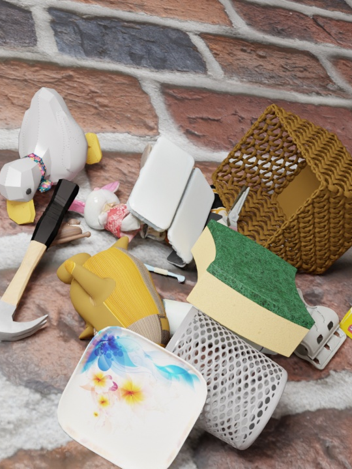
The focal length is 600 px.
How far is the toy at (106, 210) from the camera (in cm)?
116.7
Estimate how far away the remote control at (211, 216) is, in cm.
120.6
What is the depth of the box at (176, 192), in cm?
115.6
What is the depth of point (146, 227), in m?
1.236
